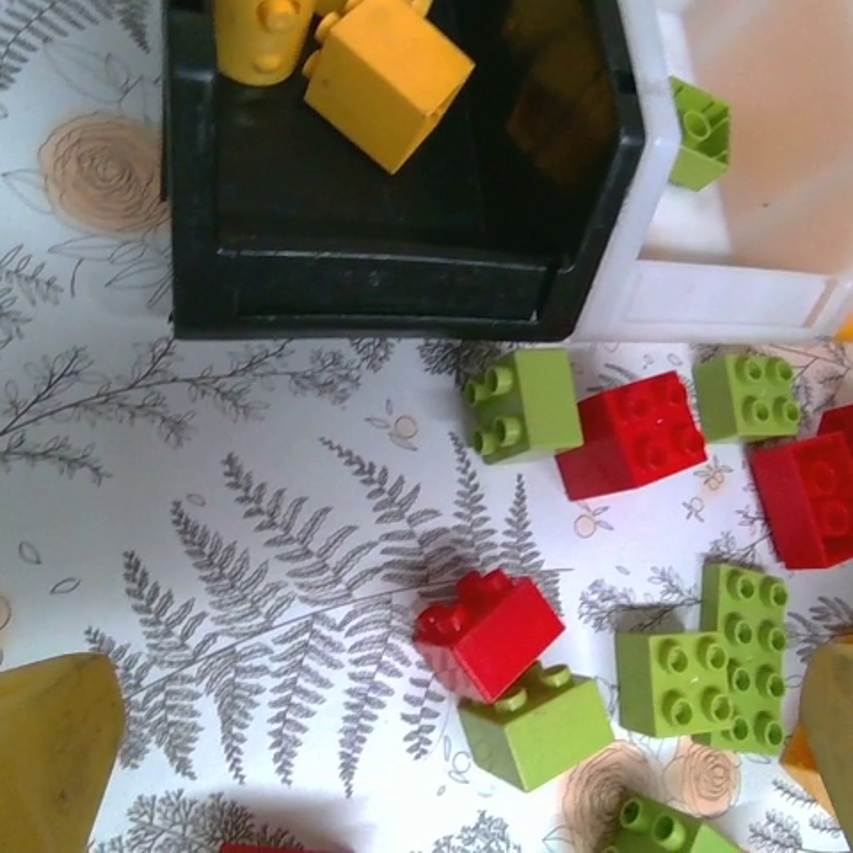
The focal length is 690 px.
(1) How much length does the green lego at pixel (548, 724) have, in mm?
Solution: 43
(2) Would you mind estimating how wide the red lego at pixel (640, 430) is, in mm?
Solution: 31
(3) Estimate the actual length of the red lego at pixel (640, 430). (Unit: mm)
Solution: 48
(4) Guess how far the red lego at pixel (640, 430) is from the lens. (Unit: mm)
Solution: 215
